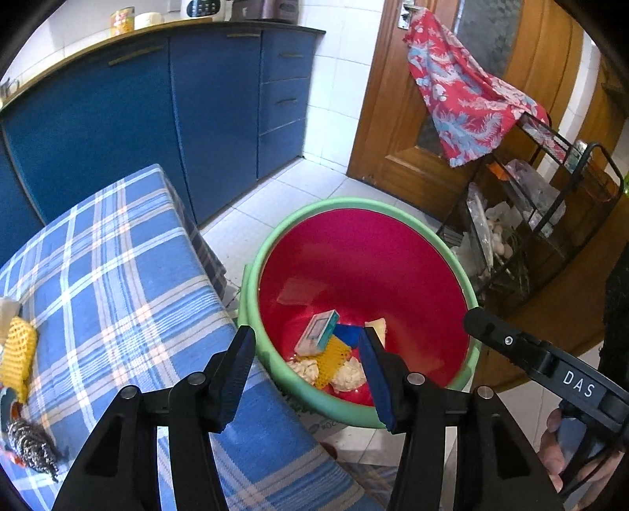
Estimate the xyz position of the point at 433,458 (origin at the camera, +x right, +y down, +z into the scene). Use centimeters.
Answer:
(3.1, 4.8, 4.1)

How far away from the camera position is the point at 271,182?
1162 mm

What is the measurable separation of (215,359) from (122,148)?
0.658 m

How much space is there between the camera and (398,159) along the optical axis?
3.425 feet

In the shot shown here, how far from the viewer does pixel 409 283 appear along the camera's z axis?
0.328m

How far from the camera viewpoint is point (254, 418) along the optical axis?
12.7 cm

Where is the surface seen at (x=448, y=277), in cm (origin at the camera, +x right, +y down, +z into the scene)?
(17.1, 1.1, 26.3)

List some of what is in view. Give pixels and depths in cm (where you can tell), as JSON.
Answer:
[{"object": "yellow foam net", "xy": [18, 354]}, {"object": "bin", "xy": [271, 251], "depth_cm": 23.8}]

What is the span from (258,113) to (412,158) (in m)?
0.728

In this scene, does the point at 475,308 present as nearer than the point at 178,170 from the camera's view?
Yes

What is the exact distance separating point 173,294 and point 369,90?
44.62 inches

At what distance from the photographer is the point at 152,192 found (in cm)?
24.2

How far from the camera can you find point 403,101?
2.678 ft

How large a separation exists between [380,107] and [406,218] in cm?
92.9

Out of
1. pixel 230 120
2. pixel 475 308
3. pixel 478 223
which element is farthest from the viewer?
pixel 230 120

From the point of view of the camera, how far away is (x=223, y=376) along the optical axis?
0.078 metres

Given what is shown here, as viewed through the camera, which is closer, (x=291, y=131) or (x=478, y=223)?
(x=478, y=223)

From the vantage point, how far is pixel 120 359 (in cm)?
13.1
